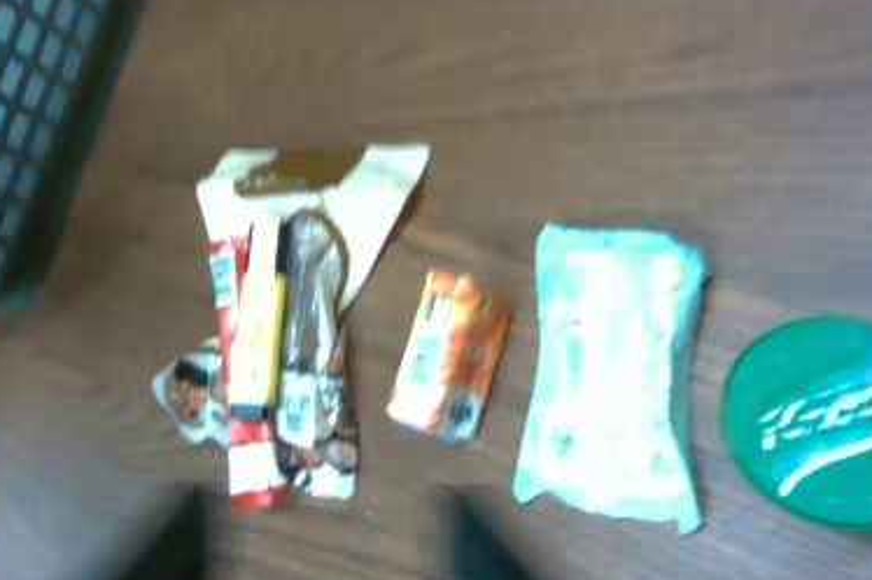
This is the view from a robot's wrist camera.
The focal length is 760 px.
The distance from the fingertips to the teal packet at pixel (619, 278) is 11 inches.
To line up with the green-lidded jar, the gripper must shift right.
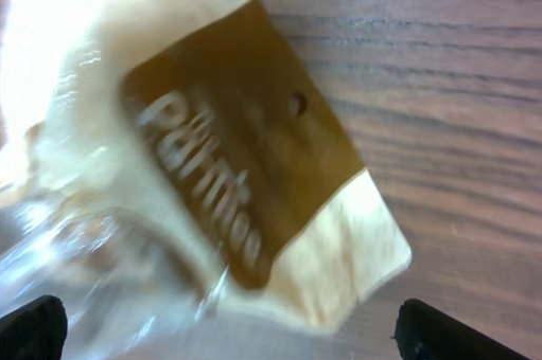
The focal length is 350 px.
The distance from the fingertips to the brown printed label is 2 inches.
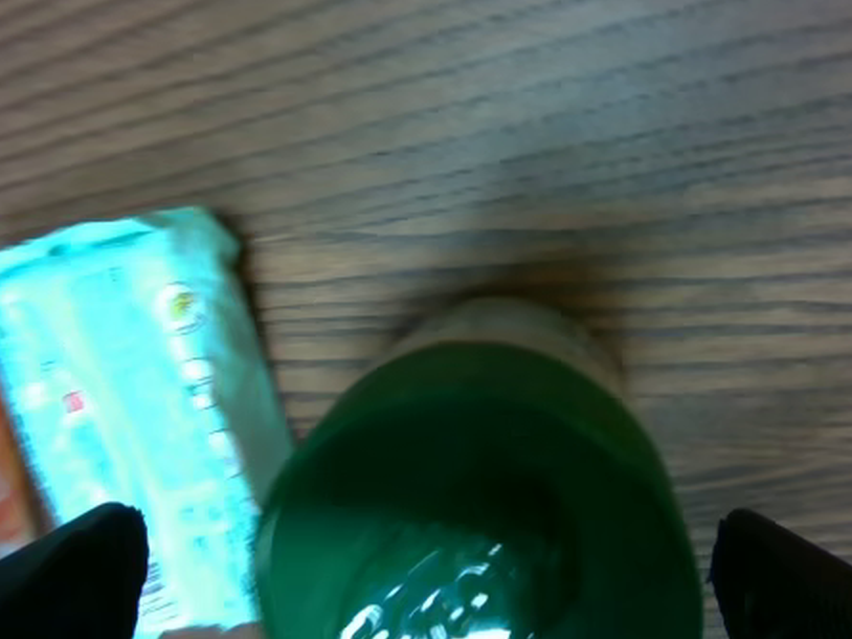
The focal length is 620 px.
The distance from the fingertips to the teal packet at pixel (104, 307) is 4 inches.
